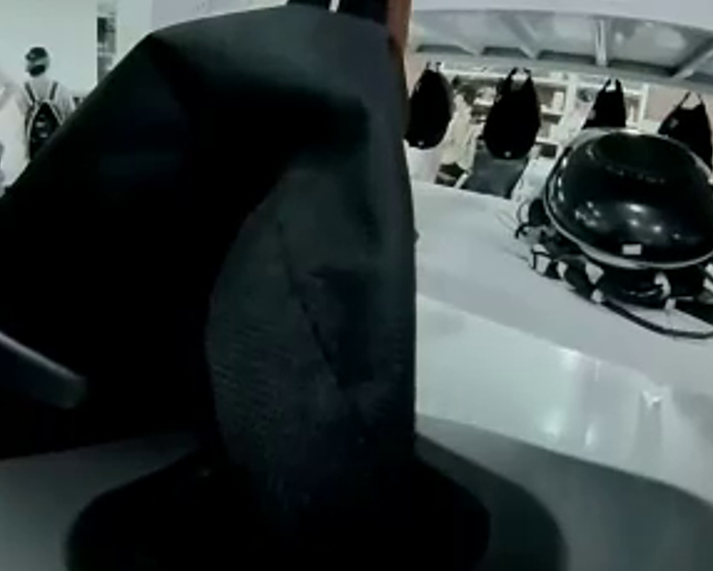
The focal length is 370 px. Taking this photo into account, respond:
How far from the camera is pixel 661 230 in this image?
1.551ft

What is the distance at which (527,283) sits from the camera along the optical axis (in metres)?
0.571

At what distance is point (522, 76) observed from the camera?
0.913 metres

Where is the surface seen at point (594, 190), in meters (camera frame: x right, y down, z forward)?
(0.384, -0.140, 0.536)

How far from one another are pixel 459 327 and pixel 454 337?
2.2 cm

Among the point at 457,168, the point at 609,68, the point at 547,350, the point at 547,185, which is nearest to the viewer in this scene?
the point at 547,350

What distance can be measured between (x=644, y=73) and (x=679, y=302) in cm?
61.9

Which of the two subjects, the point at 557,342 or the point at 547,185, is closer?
the point at 557,342

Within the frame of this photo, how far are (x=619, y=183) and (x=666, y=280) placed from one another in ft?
0.530

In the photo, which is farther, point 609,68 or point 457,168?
point 457,168

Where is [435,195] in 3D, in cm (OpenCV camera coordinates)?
(21.9, -24.4, 100.2)

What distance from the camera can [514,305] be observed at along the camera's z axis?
0.530 m

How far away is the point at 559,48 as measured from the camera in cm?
76.4

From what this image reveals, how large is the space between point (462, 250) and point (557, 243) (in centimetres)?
16.7

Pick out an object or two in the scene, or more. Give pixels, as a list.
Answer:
- backpack (235, 260)

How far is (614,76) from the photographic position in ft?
2.462

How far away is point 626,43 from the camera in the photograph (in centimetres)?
59.6

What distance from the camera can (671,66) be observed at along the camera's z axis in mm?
654
